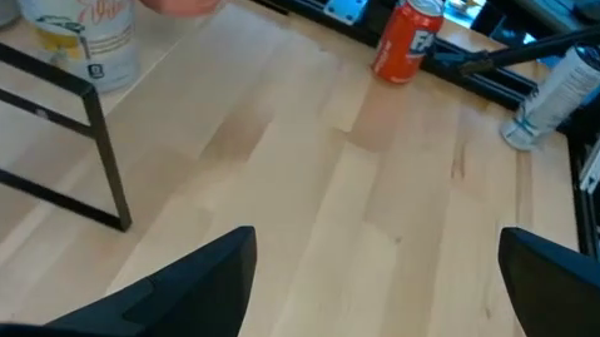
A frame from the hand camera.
* **range to the red can near (x=408, y=33) (cm):** 50.8
* **distance camera to pixel (x=84, y=107) (cm):** 24.7
* **pixel (x=401, y=133) camera distance (cm):** 52.8
* **pixel (x=117, y=58) distance from viewpoint (cm):** 25.9
* **closer to viewer pixel (x=49, y=186) vs pixel (x=159, y=45):** pixel (x=159, y=45)
